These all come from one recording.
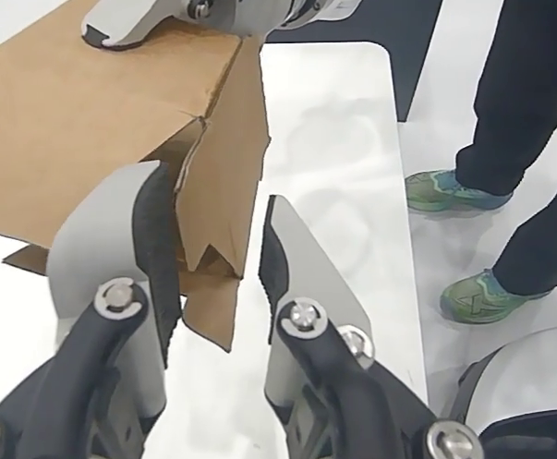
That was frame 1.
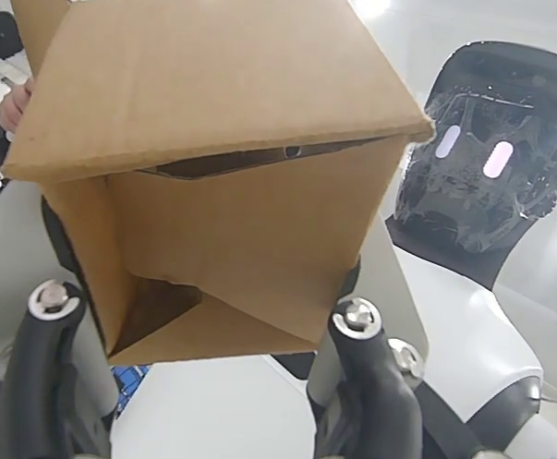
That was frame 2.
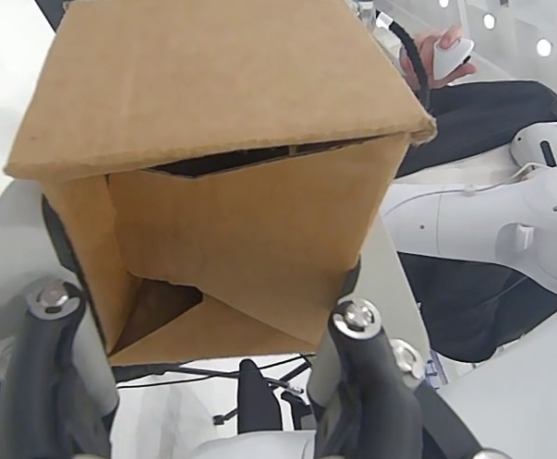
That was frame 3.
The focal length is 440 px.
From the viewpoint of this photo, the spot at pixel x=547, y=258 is 19.0 inches away.
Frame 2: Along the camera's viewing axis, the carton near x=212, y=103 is 3.2 inches out.
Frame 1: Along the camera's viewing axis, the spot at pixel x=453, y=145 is 54.2 inches out.
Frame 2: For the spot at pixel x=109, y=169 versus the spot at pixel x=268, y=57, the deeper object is the spot at pixel x=268, y=57.
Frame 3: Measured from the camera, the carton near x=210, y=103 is 3.5 inches away.
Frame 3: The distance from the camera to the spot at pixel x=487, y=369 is 14.7 inches.
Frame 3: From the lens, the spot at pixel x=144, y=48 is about 4.0 inches away.
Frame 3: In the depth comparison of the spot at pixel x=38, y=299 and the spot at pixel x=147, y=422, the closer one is the spot at pixel x=38, y=299.
